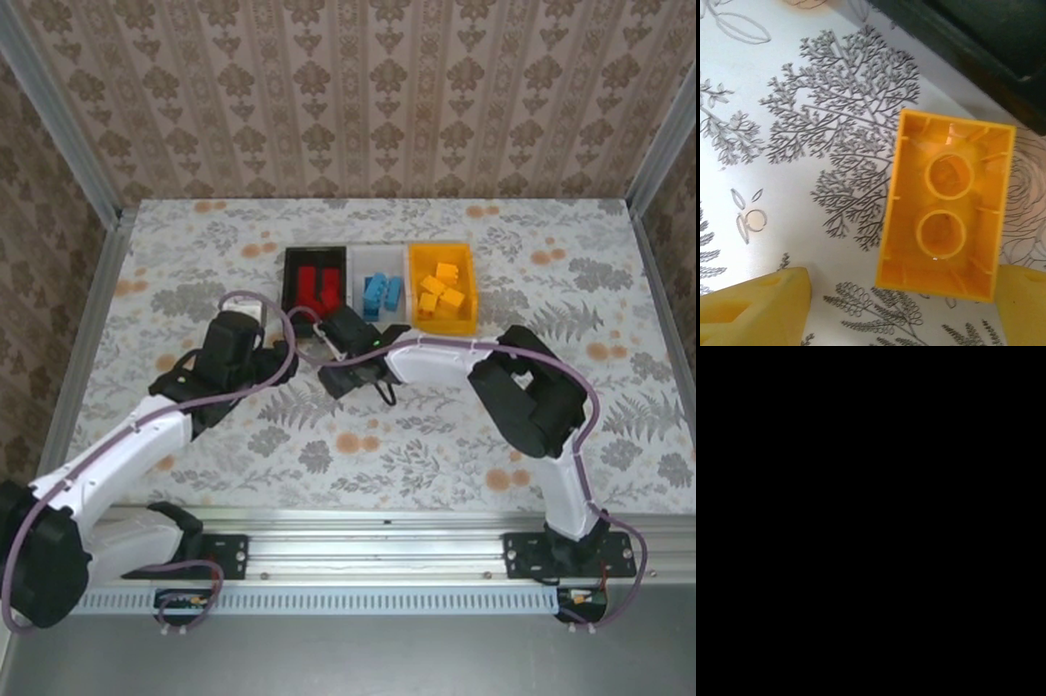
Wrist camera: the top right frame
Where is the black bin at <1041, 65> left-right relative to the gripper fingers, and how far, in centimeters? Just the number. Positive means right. 3.1
